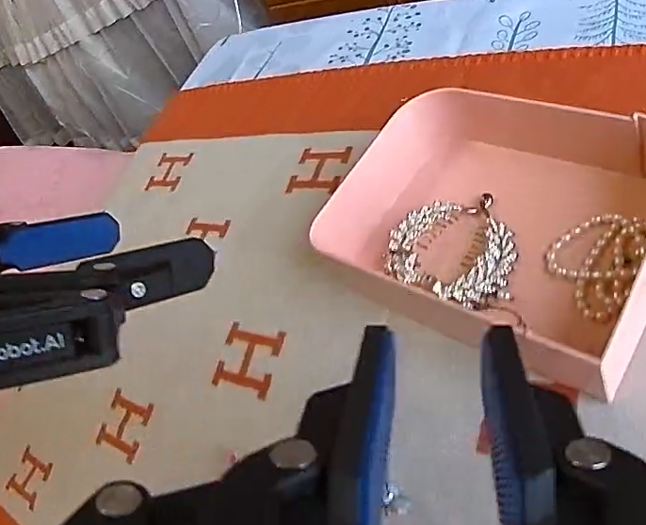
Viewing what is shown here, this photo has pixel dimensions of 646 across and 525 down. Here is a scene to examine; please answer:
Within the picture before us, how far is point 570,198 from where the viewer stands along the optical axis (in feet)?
0.993

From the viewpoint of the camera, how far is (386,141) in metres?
0.342

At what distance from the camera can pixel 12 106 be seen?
212.2cm

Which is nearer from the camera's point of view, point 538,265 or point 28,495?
point 538,265

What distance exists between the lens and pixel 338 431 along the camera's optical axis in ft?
0.295

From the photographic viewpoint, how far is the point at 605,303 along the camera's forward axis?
25.6 cm

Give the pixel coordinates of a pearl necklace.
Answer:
(600, 265)

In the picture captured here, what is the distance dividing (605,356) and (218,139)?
1.315ft

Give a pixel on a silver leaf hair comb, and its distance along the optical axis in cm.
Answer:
[454,246], 31.4 cm

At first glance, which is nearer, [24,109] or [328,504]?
[328,504]

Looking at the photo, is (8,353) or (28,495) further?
(28,495)

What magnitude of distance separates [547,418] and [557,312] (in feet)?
0.648

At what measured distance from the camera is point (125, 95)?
161.7cm

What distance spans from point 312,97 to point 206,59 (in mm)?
217

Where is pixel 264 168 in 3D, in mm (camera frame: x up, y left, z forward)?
(74, 48, 455)

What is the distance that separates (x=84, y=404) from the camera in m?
0.408

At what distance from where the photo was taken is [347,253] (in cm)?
34.3

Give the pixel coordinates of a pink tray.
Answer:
(642, 312)

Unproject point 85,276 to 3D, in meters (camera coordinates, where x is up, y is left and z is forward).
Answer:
(-0.006, 0.074, 0.168)

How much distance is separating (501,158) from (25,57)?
1847mm
